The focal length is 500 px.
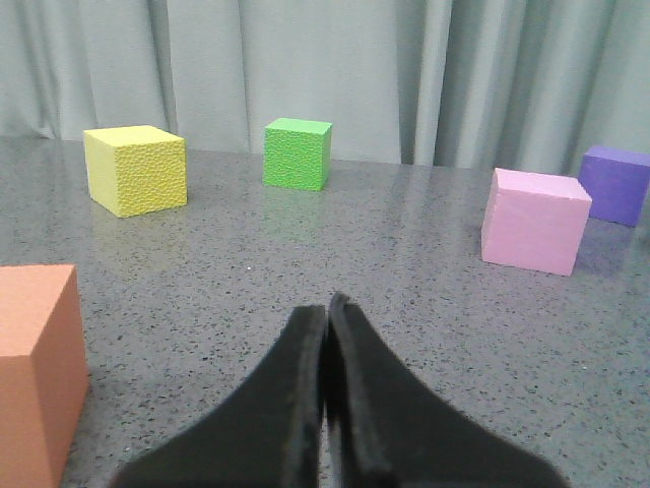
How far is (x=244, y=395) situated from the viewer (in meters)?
0.076

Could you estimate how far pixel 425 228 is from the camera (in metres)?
0.438

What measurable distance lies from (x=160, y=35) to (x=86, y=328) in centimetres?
43.6

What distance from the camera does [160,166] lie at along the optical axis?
1.367ft

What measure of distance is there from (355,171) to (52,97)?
39.1 centimetres

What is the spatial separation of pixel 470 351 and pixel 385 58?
1.382 feet

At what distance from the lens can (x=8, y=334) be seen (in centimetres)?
15.6

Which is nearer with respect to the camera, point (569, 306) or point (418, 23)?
point (569, 306)

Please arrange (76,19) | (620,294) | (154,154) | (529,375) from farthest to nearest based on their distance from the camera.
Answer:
(76,19) > (154,154) > (620,294) > (529,375)

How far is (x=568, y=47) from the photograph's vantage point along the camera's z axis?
604 mm

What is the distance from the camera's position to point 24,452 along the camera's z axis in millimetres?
160

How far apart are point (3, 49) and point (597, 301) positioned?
66.9cm

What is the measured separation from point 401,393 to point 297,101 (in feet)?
1.875

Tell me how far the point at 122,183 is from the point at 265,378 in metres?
0.355

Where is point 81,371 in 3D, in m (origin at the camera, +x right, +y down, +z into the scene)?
(-0.103, 0.063, 0.212)

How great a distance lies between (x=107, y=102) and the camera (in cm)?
59.9

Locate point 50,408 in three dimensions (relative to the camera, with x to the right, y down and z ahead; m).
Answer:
(-0.092, 0.062, 0.168)

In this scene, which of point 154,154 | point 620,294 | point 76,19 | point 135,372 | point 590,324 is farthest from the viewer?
point 76,19

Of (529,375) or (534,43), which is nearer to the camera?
(529,375)

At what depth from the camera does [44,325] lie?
0.164 m

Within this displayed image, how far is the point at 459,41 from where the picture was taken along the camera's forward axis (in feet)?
2.041

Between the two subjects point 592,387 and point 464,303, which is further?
point 464,303

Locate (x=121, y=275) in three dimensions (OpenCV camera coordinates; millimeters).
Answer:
(-131, 34, 321)
